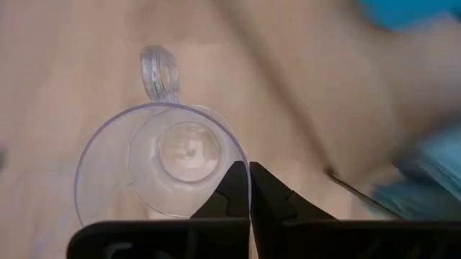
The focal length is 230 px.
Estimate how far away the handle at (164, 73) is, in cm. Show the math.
Physical size ≈ 4.1 cm
Edges: (142, 75), (177, 73)
Size in pixels = √((177 − 142)² + (75 − 73)²) = 35 px
Depth = focal length × physical size / size in pixels = 230 × 4.1 / 35 = 26.9 cm
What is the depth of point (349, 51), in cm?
25.1
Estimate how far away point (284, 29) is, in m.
0.24
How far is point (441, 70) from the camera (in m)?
0.27
